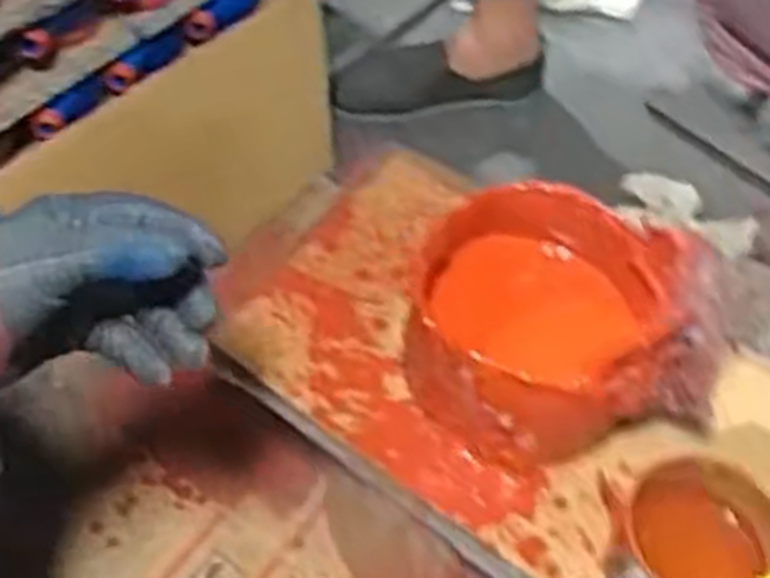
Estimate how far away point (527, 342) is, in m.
0.71
